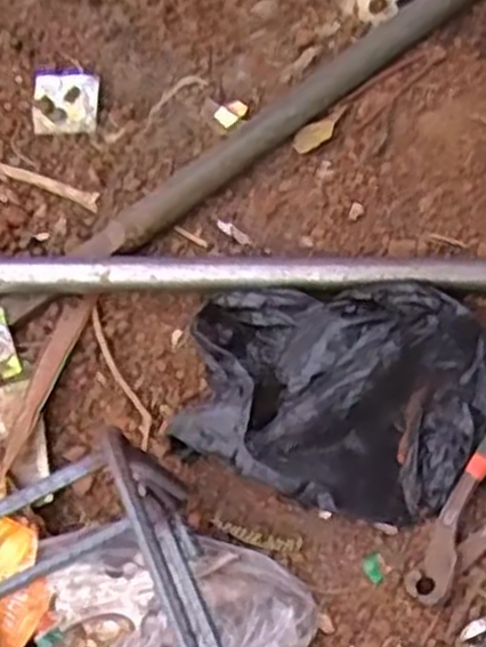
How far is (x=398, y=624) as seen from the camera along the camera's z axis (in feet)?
1.779

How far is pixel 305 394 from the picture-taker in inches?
22.28

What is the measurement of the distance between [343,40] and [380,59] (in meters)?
0.043

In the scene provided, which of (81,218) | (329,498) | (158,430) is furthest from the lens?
(81,218)

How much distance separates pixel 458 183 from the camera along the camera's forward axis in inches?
25.65

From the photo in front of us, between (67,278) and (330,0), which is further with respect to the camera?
(330,0)

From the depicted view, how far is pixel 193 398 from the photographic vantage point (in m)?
0.618

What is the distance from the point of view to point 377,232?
0.644 meters

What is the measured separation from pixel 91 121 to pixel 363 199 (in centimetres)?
22.2

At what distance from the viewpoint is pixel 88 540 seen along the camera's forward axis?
57.5 cm

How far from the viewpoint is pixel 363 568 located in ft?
1.838

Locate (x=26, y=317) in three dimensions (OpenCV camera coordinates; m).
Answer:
(-0.151, -0.003, 0.653)

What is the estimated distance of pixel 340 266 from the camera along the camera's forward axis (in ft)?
1.995

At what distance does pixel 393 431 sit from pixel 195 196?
22.6 cm

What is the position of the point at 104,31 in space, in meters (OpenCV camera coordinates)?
(-0.110, -0.234, 0.762)

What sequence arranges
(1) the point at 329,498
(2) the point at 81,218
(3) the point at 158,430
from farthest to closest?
(2) the point at 81,218, (3) the point at 158,430, (1) the point at 329,498

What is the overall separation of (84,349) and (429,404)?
0.243m

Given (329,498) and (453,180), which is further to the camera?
(453,180)

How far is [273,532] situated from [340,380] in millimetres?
117

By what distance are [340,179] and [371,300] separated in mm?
120

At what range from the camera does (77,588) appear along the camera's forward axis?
56.4cm

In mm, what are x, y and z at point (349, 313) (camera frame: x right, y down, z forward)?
(70, -6, 585)
